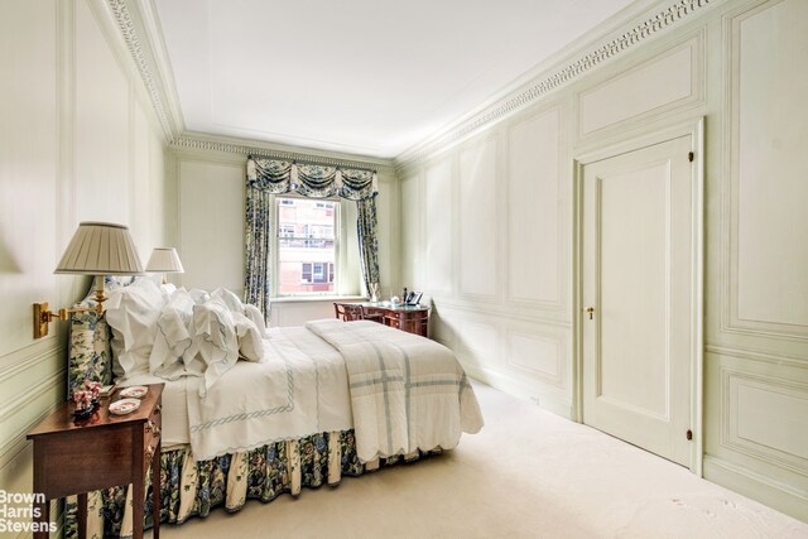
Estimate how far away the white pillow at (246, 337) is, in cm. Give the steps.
Edge pixels: (243, 314), (250, 362)
True span ≈ 28.5 cm
Span in pixels = √((250 − 243)² + (362 − 314)²) = 49 px
Focal length ≈ 380 px
Distance = focal length × true span ÷ span in pixels = 380 × 28.5 ÷ 49 = 221.0 cm
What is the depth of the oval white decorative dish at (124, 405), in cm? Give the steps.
Edge pixels: (108, 408), (140, 406)
True span ≈ 12.1 cm
Span in pixels = √((140 − 108)² + (408 − 406)²) = 32 px
Distance = focal length × true span ÷ span in pixels = 380 × 12.1 ÷ 32 = 143.7 cm
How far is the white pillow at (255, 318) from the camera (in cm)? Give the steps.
Edge pixels: (242, 304), (267, 335)
True span ≈ 29.7 cm
Span in pixels = √((267 − 242)² + (335 − 304)²) = 40 px
Distance = focal length × true span ÷ span in pixels = 380 × 29.7 ÷ 40 = 282.1 cm
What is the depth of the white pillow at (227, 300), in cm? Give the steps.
Edge pixels: (212, 291), (243, 312)
True span ≈ 27.9 cm
Span in pixels = √((243 − 212)² + (312 − 291)²) = 37 px
Distance = focal length × true span ÷ span in pixels = 380 × 27.9 ÷ 37 = 286.5 cm
